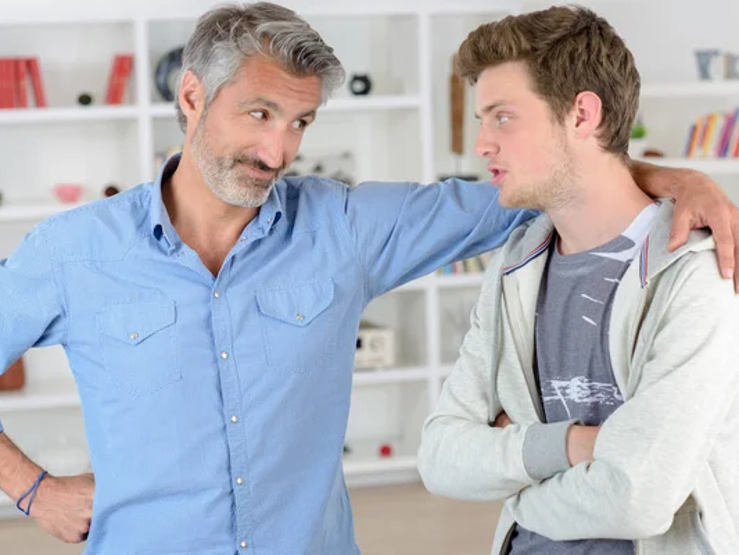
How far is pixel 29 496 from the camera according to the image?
7.35ft

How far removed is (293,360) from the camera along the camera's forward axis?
218 cm

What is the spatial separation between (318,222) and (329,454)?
0.43 metres

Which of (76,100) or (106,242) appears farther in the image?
(76,100)

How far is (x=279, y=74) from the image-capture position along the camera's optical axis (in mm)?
2149

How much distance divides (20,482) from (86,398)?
0.67 ft

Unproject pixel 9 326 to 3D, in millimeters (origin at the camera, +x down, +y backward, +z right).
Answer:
(90, -2214, -661)

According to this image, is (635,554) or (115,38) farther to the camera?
(115,38)

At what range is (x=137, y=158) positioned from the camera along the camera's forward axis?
211 inches

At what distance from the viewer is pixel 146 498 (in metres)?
2.14

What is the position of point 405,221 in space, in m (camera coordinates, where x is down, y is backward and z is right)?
(-0.11, -2.29, 0.07)

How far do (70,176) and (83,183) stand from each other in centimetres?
7

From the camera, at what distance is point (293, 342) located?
218cm

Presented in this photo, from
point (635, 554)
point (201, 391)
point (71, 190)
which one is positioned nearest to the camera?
point (635, 554)

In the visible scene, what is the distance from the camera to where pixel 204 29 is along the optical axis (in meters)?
2.20

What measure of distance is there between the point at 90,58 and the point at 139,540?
12.7 ft

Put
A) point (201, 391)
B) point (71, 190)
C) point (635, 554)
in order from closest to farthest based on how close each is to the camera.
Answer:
point (635, 554), point (201, 391), point (71, 190)

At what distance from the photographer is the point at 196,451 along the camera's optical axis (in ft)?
6.98

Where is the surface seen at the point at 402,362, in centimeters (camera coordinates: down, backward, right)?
(41, -585, 16)

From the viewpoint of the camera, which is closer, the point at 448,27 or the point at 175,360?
the point at 175,360

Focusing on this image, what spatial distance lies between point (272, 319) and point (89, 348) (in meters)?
0.34

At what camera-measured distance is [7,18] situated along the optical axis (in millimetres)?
5140

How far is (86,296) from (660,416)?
107 centimetres
